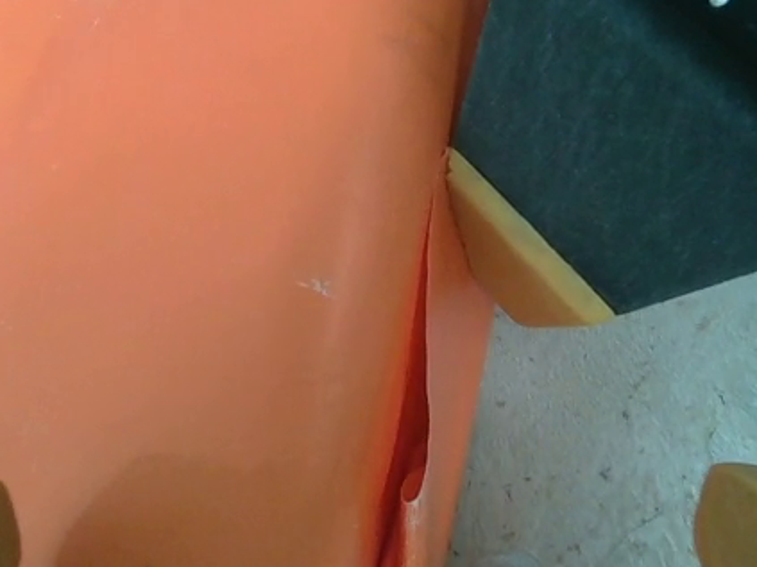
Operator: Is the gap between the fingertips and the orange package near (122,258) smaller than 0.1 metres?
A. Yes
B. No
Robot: A.
